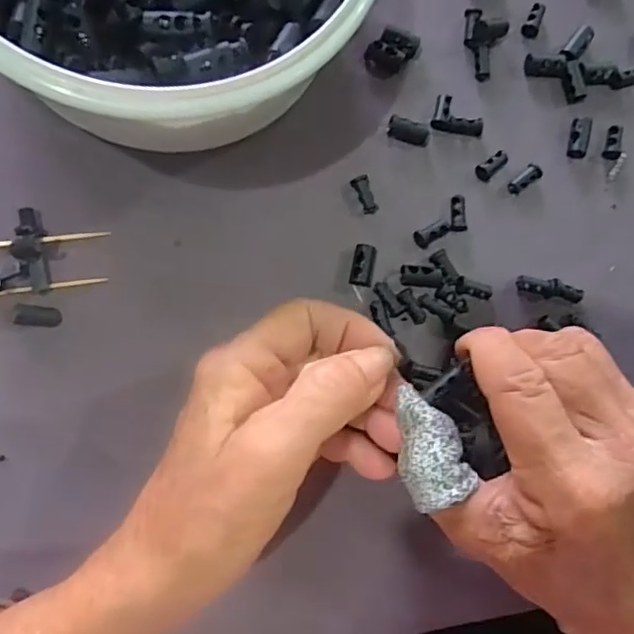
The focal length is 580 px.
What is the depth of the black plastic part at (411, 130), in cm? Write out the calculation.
Opposite edges: (387, 125), (428, 137)
Physical span ≈ 2.0 cm
Span in the image = √((428 - 387)² + (137 - 125)²) = 43 px
Depth = focal length · physical span / span in the image = 580 · 2.0 / 43 = 27.0 cm
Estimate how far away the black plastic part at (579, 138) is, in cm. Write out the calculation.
Opposite edges: (583, 117), (576, 158)
Physical span ≈ 2.0 cm
Span in the image = √((583 - 576)² + (158 - 117)²) = 42 px
Depth = focal length · physical span / span in the image = 580 · 2.0 / 42 = 27.6 cm
